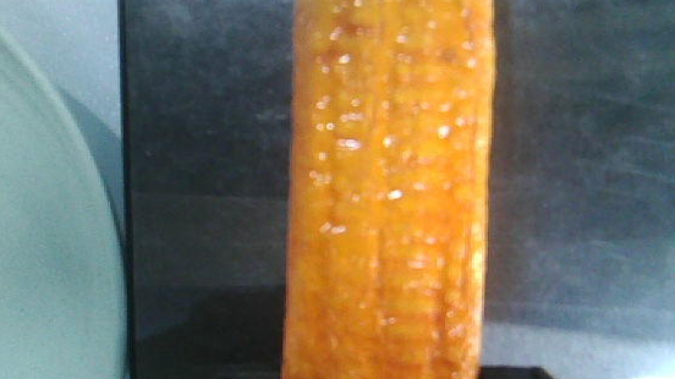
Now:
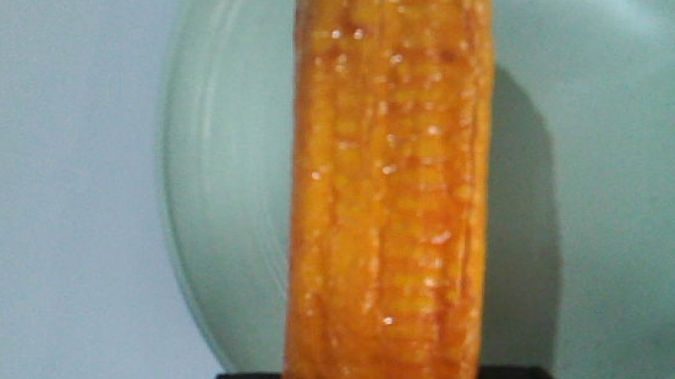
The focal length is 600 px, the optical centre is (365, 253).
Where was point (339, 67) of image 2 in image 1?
moved
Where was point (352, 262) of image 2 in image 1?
moved
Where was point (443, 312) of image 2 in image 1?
moved
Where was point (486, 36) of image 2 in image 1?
moved
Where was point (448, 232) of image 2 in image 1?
moved
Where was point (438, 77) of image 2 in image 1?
moved
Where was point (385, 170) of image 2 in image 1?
moved
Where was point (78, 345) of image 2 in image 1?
out of view
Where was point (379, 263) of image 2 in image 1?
moved
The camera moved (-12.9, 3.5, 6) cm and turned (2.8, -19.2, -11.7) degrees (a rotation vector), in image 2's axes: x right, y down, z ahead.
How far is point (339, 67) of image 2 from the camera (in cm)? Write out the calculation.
Match in image 1: it moved, so can't triangulate
Depth ≈ 9.5 cm
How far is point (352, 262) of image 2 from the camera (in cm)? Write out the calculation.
Match in image 1: it moved, so can't triangulate
Depth ≈ 9.5 cm
